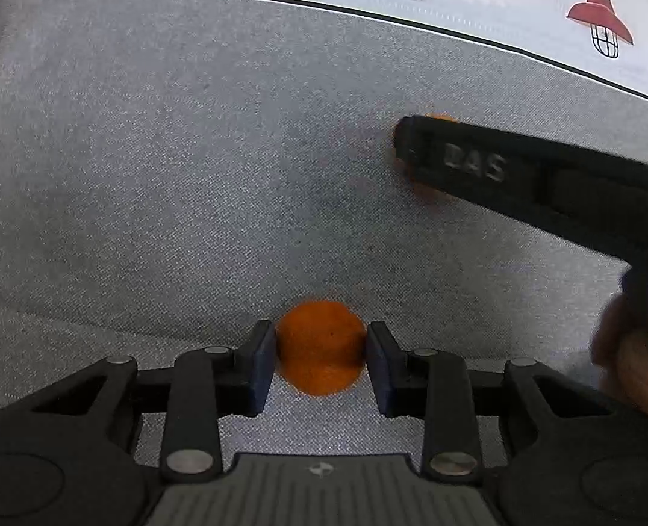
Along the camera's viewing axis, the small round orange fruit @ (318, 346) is 0.144 m out.
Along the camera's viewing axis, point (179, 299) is 0.181 m out.
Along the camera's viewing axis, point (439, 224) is 0.217 m out.
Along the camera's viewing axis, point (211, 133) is 0.207 m out.
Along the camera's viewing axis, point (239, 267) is 0.191 m out.
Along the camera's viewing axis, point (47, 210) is 0.178 m out.
